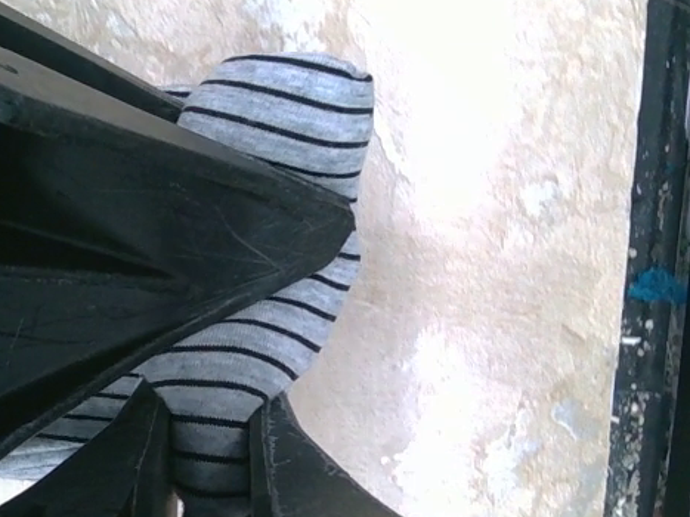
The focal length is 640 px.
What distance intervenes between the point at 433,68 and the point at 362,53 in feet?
0.058

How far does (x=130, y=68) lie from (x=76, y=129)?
76mm

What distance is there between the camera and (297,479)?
0.083 metres

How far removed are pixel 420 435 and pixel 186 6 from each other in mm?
121

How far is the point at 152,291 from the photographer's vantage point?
0.104 metres

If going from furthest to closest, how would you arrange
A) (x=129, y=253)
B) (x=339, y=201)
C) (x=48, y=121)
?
(x=339, y=201), (x=129, y=253), (x=48, y=121)

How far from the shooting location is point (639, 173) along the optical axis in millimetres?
180

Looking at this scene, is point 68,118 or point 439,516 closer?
point 68,118

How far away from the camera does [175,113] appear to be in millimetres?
118

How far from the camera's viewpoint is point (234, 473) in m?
0.114

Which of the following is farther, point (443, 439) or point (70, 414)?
point (443, 439)

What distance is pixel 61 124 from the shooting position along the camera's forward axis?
0.075 m

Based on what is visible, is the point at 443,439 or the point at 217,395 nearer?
the point at 217,395

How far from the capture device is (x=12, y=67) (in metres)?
0.075

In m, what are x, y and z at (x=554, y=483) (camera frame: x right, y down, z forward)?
(0.055, 0.060, 0.177)

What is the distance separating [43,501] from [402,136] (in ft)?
0.385

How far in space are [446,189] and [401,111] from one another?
22 millimetres

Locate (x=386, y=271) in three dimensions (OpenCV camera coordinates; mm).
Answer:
(10, 3, 163)

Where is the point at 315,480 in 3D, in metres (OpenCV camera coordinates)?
(-0.004, 0.029, 0.083)

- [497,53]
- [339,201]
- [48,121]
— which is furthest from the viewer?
[497,53]

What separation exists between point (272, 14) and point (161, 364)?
0.286 ft

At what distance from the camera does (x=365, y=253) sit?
161 mm

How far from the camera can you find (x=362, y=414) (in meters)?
0.166
